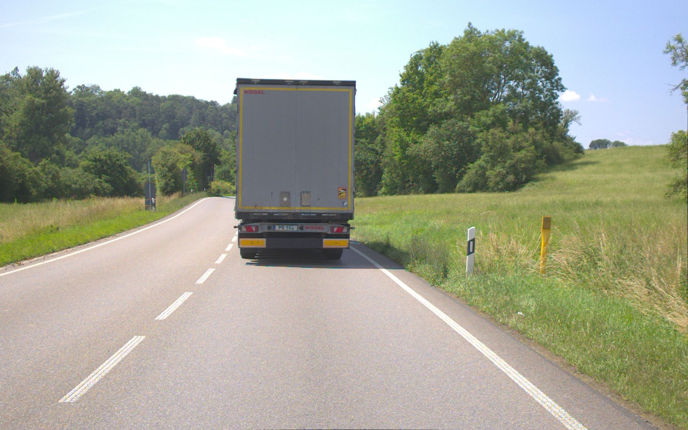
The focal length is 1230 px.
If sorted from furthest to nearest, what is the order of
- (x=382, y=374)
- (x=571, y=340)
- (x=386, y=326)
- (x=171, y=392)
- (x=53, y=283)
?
(x=53, y=283) > (x=386, y=326) > (x=571, y=340) > (x=382, y=374) > (x=171, y=392)

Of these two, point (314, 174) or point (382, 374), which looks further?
point (314, 174)

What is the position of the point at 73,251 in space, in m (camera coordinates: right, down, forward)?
(-6.50, 0.99, 29.75)

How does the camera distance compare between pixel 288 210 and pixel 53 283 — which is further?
pixel 288 210

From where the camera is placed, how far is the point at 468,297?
1865cm

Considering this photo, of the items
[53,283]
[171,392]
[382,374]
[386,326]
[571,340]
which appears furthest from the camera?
[53,283]

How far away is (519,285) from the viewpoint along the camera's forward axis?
1824 centimetres

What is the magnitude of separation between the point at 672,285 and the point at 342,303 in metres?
4.51

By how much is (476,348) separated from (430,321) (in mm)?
2645

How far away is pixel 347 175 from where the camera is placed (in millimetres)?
25640

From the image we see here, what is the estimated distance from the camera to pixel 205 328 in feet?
46.1

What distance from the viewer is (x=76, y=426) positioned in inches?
317

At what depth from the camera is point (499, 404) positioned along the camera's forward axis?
906 centimetres

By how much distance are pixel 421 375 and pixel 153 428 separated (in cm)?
304

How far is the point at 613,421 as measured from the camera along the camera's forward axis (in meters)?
8.46

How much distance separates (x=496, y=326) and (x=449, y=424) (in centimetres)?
636

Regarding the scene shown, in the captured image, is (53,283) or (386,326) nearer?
(386,326)

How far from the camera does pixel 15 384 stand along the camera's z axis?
978 cm

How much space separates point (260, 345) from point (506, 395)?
368cm

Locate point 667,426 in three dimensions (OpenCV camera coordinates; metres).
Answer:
(2.21, 1.46, 8.32)

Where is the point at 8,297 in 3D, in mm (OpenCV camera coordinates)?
(-4705, 1221, 17305)

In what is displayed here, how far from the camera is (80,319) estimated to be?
14.7 meters

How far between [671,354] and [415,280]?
1108cm
